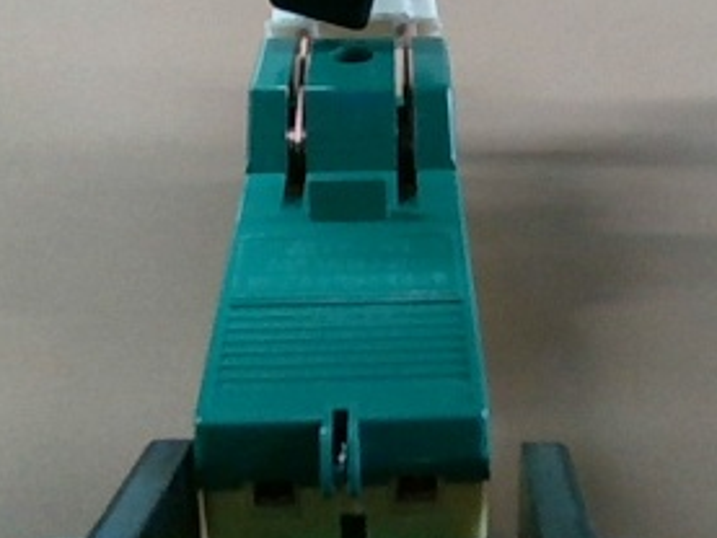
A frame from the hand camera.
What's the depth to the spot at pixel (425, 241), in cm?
18.2
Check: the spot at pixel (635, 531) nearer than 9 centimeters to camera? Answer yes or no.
no
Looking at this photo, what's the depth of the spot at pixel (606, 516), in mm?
169
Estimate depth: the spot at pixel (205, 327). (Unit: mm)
214
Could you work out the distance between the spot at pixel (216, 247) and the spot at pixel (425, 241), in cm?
7.3
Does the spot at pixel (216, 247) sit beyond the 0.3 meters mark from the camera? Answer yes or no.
no
